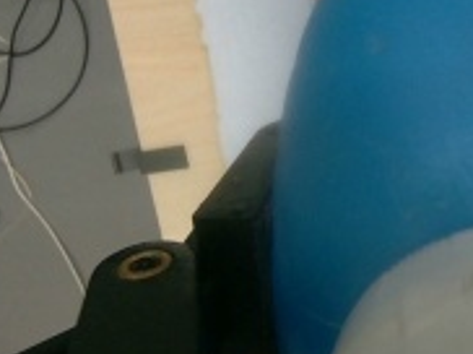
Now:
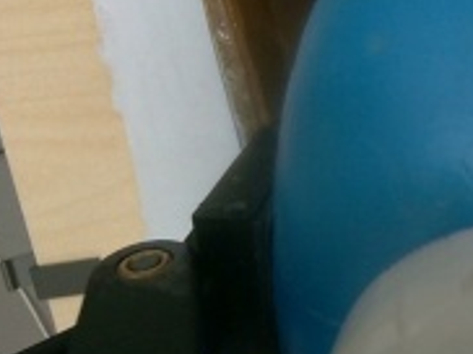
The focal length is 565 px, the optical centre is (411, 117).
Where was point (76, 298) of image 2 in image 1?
[168, 173]
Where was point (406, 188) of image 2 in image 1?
moved
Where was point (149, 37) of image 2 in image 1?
out of view
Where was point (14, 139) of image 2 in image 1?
[131, 64]
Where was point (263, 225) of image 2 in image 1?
on the gripper
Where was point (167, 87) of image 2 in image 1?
[238, 28]
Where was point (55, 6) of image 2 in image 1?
out of view
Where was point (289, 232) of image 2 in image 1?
on the gripper
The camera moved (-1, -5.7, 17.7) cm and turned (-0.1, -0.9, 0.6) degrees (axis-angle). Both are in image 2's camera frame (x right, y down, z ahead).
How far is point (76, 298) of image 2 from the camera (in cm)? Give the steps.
In image 1: (168, 173)
Lens distortion: small
With the camera's turn undone = (168, 173) rotated by (0.1, 0.9, -0.6) degrees = (179, 174)
Parallax in y = 174 − 298 = -124 px
Pixels from centre = 174 − 117 = 57 px
Depth = (focal length × move down − pixels from centre × move ahead) ÷ parallax = (565 × (-5.7) − 57 × 17.7) ÷ (-124) = (-3220.5 − 1008.9) ÷ (-124) = -4229.4 ÷ (-124) = 34.1 cm
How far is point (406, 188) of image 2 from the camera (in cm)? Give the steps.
In image 1: it moved, so can't triangulate
Estimated depth ≈ 6.9 cm
